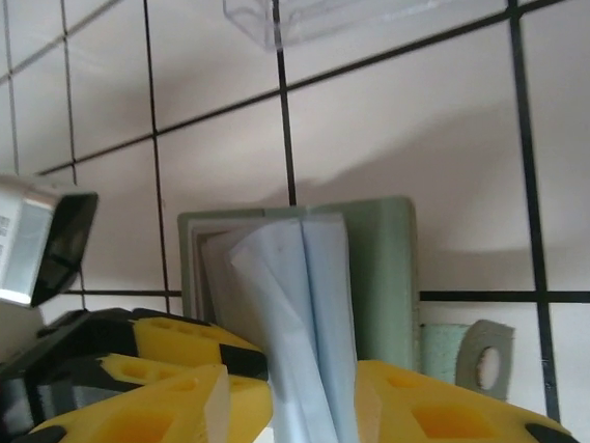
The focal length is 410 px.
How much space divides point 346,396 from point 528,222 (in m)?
0.092

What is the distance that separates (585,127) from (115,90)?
267mm

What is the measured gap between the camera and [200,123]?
0.233 m

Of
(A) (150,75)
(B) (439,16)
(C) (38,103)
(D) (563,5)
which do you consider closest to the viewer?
(D) (563,5)

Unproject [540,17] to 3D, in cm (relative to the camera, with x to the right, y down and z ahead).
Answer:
(8.4, -6.9, 14.3)

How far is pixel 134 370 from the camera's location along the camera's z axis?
144 mm

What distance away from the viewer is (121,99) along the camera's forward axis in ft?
0.902

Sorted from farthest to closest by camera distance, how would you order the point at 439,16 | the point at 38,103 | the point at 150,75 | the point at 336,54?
the point at 38,103
the point at 150,75
the point at 336,54
the point at 439,16

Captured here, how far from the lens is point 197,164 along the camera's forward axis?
0.771 ft

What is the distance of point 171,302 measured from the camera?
0.815ft

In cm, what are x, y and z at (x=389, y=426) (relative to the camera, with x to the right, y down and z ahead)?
(1.5, 3.2, 6.4)

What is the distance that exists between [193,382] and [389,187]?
12.0cm

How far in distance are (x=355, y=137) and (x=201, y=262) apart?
104 millimetres

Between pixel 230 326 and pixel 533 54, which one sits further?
pixel 230 326

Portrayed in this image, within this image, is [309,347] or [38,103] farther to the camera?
[38,103]

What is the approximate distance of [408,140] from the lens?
0.551 feet

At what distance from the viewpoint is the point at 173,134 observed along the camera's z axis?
0.246 m

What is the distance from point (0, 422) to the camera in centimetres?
12.9

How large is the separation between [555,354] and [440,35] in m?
0.123

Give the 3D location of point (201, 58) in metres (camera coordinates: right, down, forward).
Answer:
(-0.053, -0.092, 0.232)

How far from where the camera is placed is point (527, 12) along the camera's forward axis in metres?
0.145

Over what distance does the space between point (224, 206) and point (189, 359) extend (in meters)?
0.083

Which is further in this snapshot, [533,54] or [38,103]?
[38,103]
